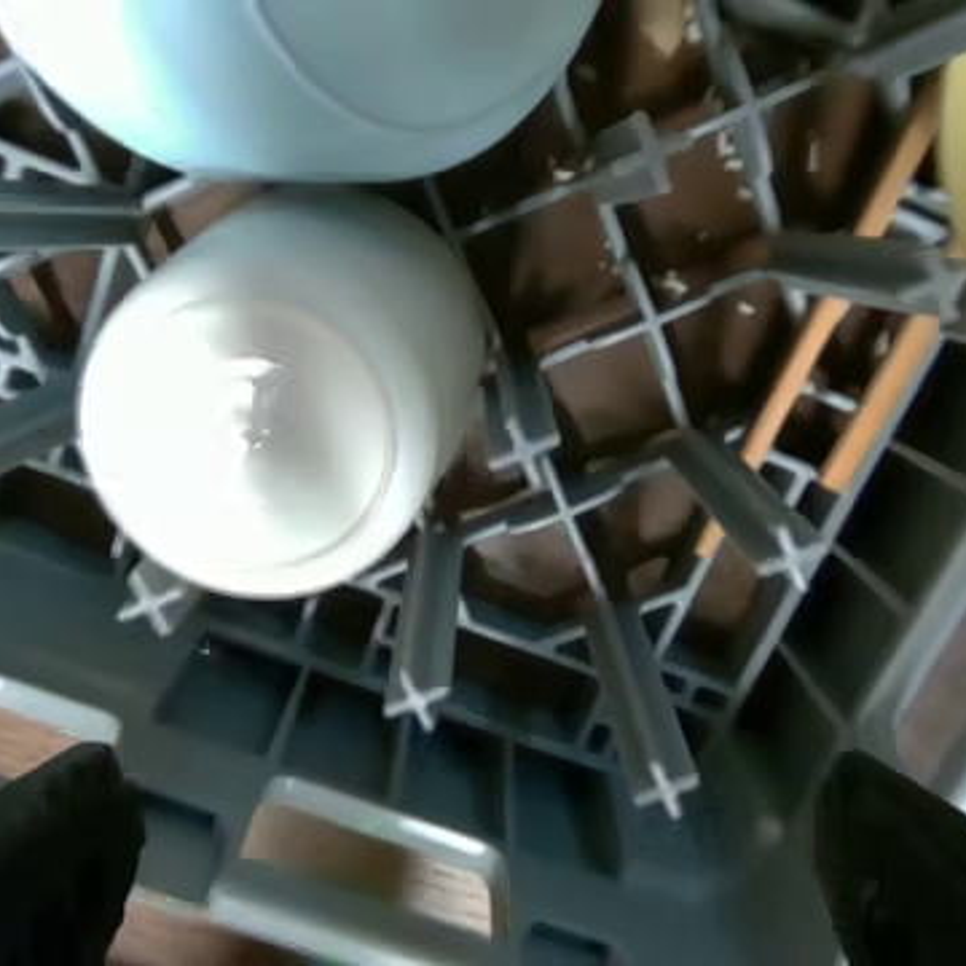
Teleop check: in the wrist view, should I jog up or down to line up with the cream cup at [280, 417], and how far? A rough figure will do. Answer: 23 mm up.
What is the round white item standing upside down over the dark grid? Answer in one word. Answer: Cup
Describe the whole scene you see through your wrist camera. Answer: You are looking down into a dark grey plastic rack with a grid base and upright prongs. A white cup sits upside down on the left, with a pale blue rounded dish above it, and thin orange-brown sticks lie on the right. Dark gripper fingers show at the bottom corners.
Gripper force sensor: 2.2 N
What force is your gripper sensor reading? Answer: Your gripper force sensor reads 2.2 N.
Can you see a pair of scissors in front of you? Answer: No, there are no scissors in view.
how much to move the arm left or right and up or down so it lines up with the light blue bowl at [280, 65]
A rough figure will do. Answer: Needs 27 mm left and 71 mm up to point at the light blue bowl at [280, 65].
